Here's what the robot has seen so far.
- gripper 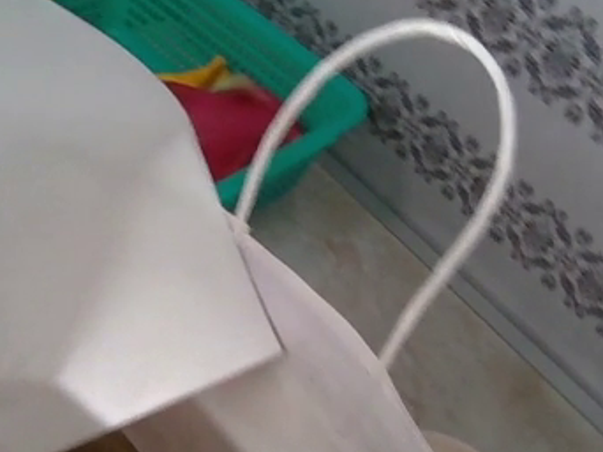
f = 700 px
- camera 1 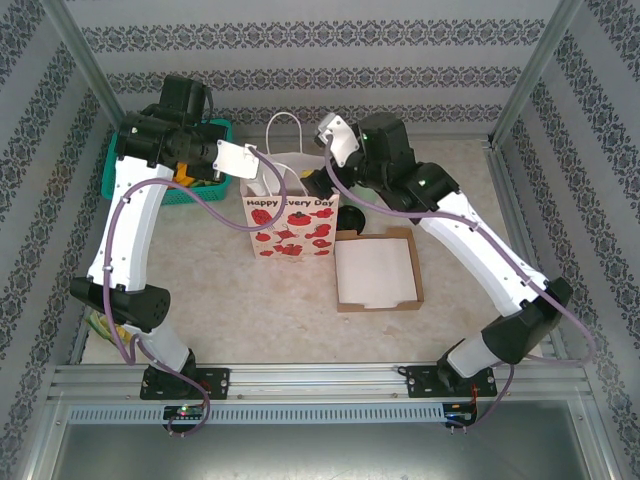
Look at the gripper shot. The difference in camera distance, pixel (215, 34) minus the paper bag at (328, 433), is 42 cm.
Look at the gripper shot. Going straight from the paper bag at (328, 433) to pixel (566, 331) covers 39 cm.
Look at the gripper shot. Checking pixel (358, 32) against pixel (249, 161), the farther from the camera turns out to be pixel (358, 32).
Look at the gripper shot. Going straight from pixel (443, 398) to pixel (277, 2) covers 42 cm.
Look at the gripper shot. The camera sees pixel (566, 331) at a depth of 59 cm.
